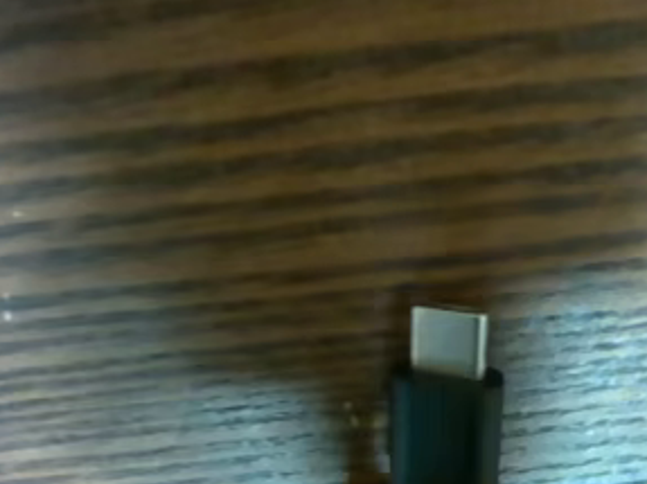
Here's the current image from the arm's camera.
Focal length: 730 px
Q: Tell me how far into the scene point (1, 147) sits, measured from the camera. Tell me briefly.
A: The scene depth at point (1, 147) is 77 millimeters.
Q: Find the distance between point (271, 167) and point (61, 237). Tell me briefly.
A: The Euclidean distance from point (271, 167) to point (61, 237) measures 23 millimeters.
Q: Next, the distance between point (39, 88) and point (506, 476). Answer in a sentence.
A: The actual distance between point (39, 88) and point (506, 476) is close to 66 millimeters.
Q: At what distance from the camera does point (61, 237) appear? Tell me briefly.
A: Point (61, 237) sits 80 millimeters from the camera.
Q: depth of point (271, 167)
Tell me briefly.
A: Looking through the camera, point (271, 167) is about 74 millimeters away.
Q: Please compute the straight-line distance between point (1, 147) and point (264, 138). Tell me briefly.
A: From point (1, 147) to point (264, 138) it is 25 millimeters.
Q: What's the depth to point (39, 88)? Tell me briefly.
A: The distance from the camera to point (39, 88) is 73 millimeters.
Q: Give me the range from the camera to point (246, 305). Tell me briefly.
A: From the lens, point (246, 305) is about 81 millimeters away.
